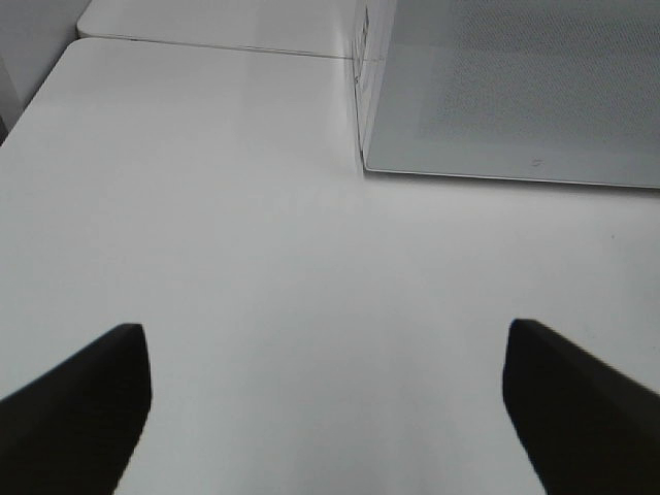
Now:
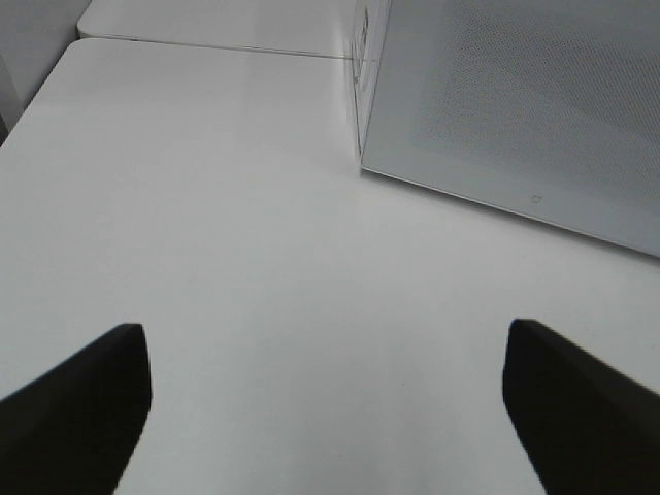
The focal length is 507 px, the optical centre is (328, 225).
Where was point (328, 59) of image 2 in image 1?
[328, 59]
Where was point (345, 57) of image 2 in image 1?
[346, 56]
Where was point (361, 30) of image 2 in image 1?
[361, 30]
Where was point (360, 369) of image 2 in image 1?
[360, 370]
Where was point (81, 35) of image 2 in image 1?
[81, 35]
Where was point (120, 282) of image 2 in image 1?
[119, 282]
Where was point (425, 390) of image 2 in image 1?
[425, 391]
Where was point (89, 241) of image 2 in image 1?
[88, 242]
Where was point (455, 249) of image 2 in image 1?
[455, 249]
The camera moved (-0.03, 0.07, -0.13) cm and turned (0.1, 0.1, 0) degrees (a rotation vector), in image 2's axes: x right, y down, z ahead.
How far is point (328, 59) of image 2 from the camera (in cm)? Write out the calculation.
In image 1: (328, 59)
Lens distortion: small
Corrected for the turn = (328, 59) rotated by (-0.1, -0.1, 0) degrees = (327, 60)
Shift in x = 327 − 328 = -1 px, too small to triangulate
Depth by eye ≈ 67.6 cm
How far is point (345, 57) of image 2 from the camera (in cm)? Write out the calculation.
In image 1: (346, 56)
Lens distortion: small
Corrected for the turn = (346, 56) rotated by (-0.1, -0.1, 0) degrees = (345, 57)
Shift in x = 345 − 345 = 0 px, too small to triangulate
Depth by eye ≈ 68.2 cm
